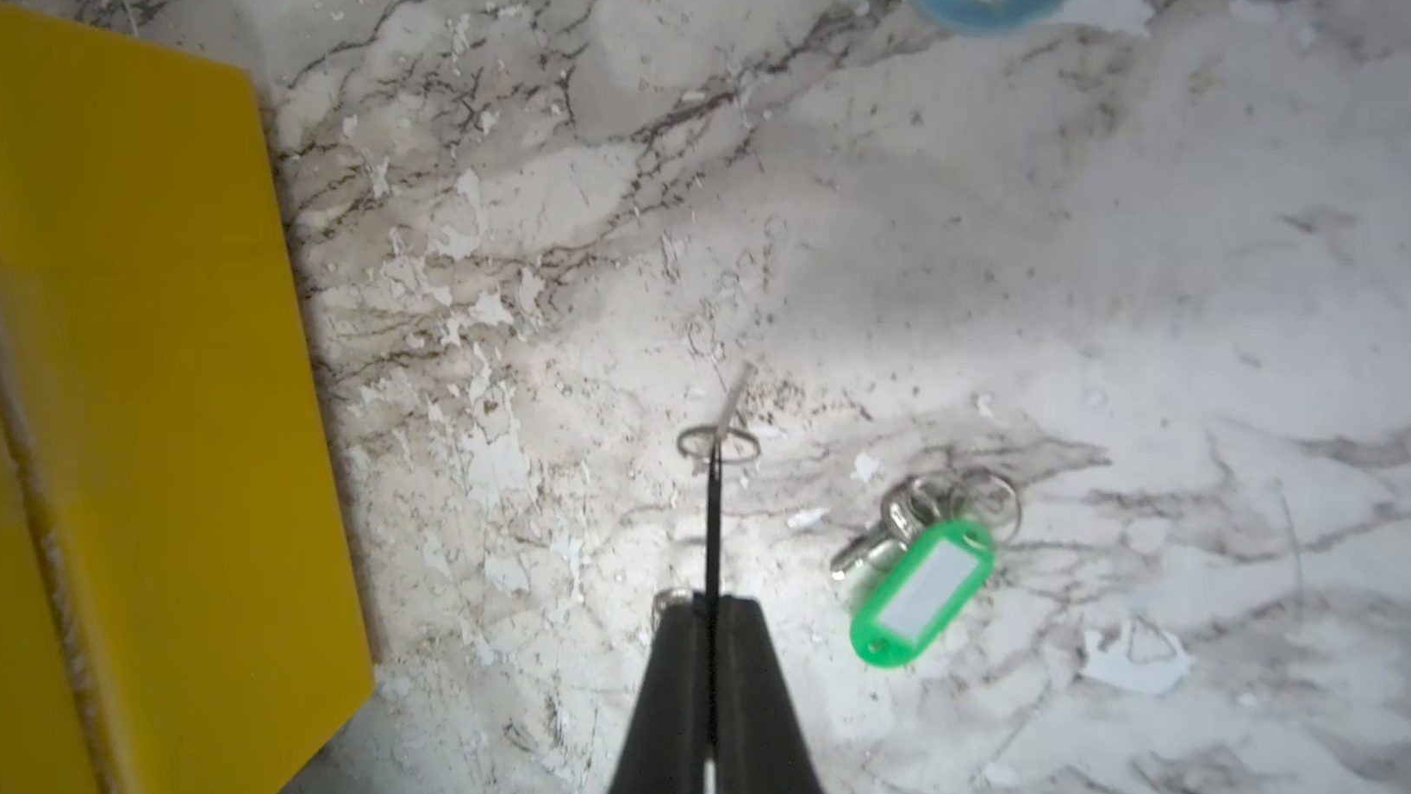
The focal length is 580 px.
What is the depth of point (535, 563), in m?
0.190
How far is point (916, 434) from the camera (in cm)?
15.8
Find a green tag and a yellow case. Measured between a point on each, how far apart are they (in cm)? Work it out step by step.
Green tag: pixel (924, 592), depth ≈ 15.7 cm
Yellow case: pixel (114, 201), depth ≈ 14.3 cm
Difference across the image ≈ 22.8 cm
Depth difference = 15.7 - 14.3 = 1.4 cm
Distance = √(difference across the image² + depth difference²) = √(22.8² + 1.4²) = 22.8 cm
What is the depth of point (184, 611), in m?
0.147
